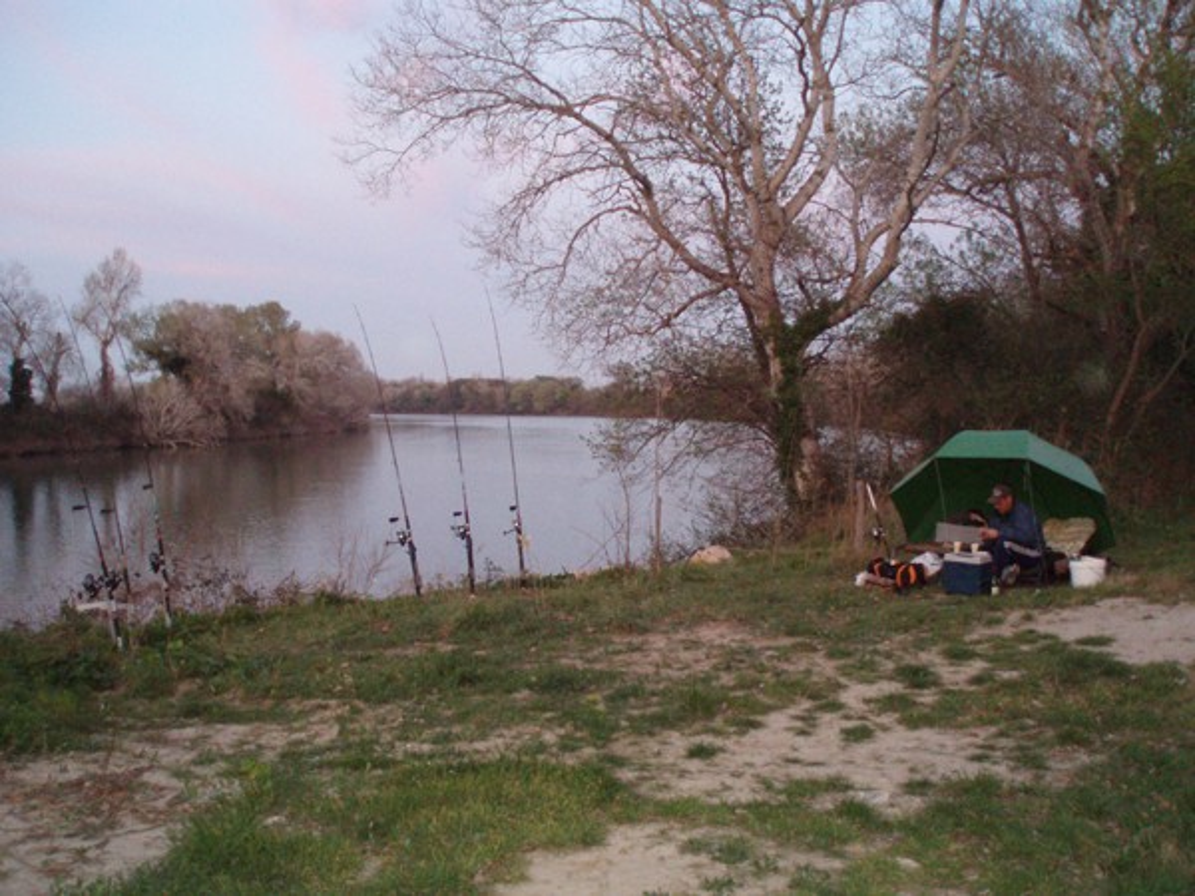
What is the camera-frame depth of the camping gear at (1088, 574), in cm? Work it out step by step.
Edge pixels: (1069, 572), (1106, 572)
True size across the view ≈ 35.1 cm
Size in the image = 1106 - 1069 = 37 px
Focal length ≈ 1040 px
Depth = focal length × true size / size in the image = 1040 × 35.1 / 37 = 986.6 cm
